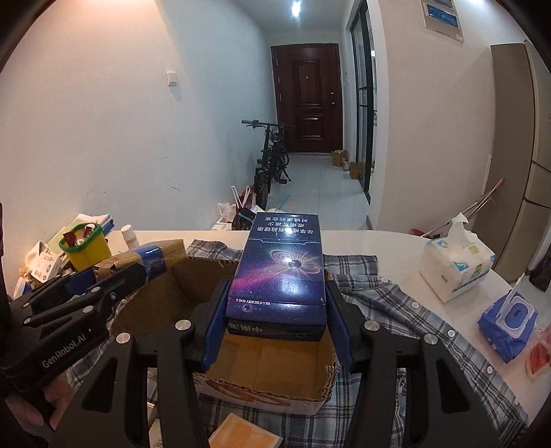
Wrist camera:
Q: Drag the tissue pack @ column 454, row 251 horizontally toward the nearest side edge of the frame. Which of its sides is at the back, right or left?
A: left
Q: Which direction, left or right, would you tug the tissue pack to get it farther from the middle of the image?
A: right
